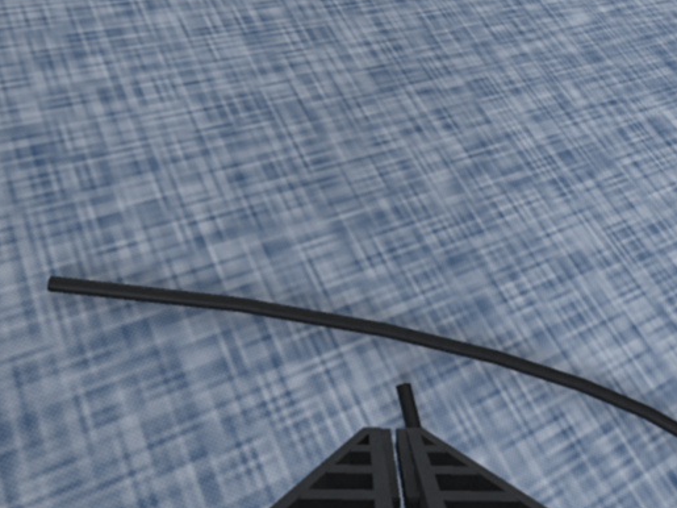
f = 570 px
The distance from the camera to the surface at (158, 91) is 9.6 in.
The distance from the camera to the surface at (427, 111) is 10.7 in.
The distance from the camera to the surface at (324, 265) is 8.6 in.
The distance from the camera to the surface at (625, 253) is 10.0 in.
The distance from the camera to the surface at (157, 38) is 10.1 in.
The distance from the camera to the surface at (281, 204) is 9.0 in.
